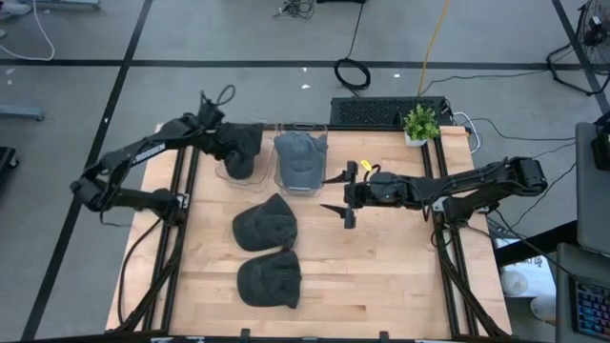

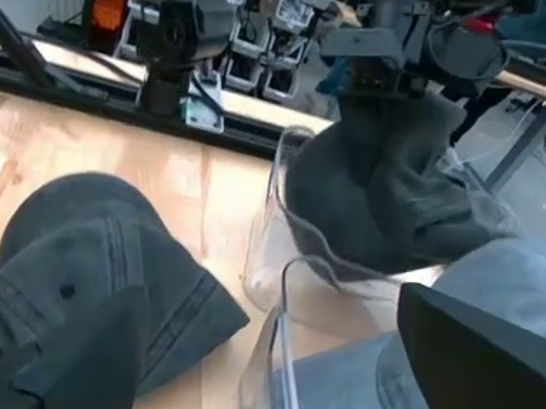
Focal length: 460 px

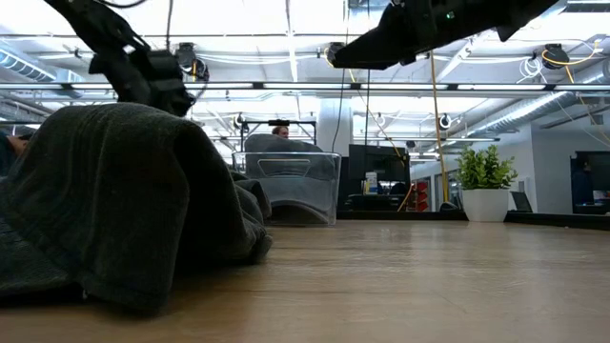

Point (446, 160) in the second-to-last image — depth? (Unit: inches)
14.4

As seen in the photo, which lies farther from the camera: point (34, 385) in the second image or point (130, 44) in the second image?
point (130, 44) in the second image

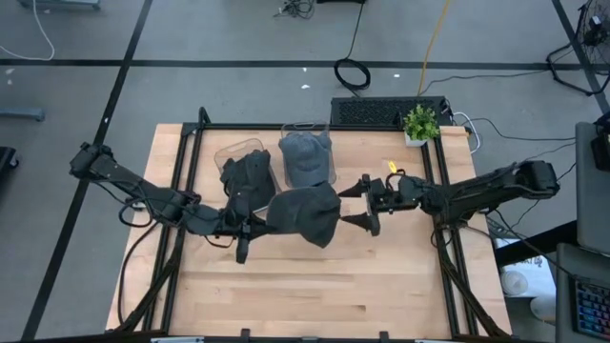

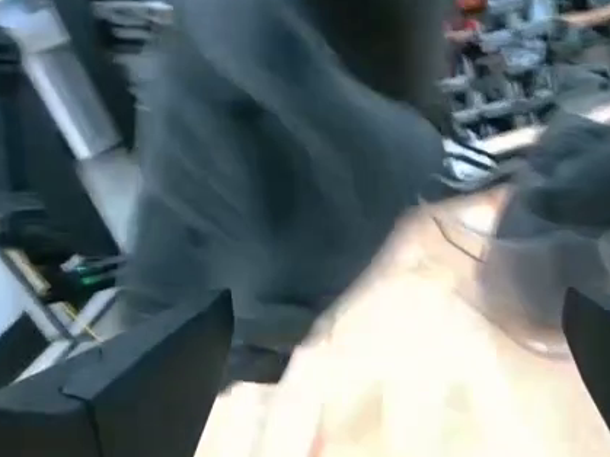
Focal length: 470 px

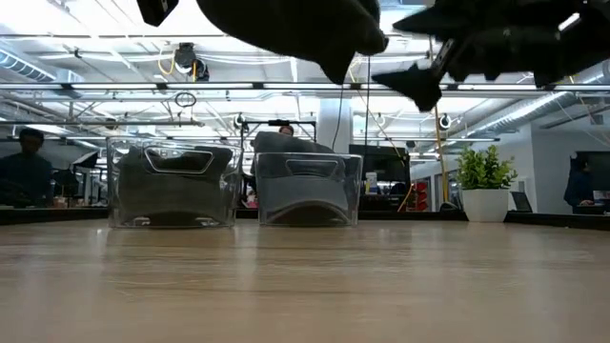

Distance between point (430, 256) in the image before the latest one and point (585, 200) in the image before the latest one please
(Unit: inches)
9.1

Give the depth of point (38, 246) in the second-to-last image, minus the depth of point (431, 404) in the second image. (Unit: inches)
27.0

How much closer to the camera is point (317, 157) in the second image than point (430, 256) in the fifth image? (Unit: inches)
5.4

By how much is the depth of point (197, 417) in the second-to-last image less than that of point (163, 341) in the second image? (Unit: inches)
7.3

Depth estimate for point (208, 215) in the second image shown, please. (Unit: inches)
18.7

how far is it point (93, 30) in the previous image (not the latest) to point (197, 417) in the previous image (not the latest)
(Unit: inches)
11.8

